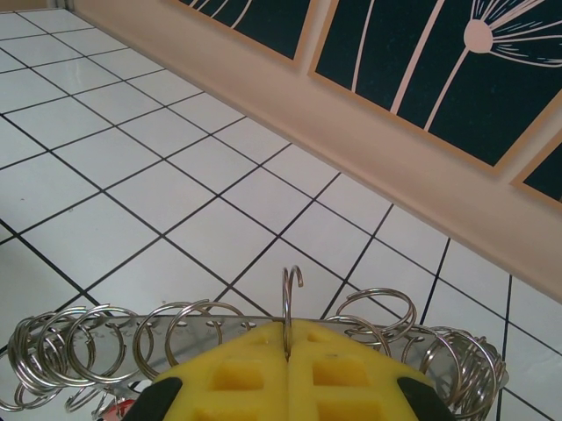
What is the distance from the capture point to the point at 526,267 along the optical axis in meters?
0.539

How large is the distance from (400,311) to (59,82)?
0.614m

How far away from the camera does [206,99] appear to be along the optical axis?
0.633m

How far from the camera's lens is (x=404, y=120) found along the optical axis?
0.529 meters

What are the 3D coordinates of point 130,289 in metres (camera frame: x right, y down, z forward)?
(-0.149, 0.075, 0.341)

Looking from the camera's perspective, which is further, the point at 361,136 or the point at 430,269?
the point at 361,136

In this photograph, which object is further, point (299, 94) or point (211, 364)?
point (299, 94)

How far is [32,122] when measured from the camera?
0.471m

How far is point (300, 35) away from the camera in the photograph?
0.548 m

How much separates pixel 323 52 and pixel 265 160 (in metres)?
0.192

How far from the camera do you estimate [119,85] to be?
0.592 meters

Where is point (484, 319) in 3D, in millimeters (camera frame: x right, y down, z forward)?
(258, 134, 436)

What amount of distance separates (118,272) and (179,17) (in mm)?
525

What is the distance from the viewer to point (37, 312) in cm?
30.3

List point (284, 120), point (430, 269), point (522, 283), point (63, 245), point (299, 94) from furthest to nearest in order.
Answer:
1. point (284, 120)
2. point (299, 94)
3. point (522, 283)
4. point (430, 269)
5. point (63, 245)

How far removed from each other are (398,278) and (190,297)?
262mm

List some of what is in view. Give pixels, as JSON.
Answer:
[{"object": "keyring", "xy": [88, 351]}]

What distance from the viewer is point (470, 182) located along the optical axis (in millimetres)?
522
